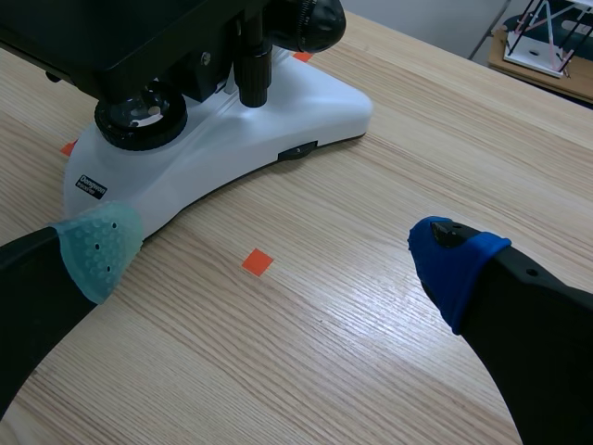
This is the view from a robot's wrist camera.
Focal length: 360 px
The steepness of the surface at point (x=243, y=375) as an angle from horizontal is 0°.
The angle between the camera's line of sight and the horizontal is 60°.
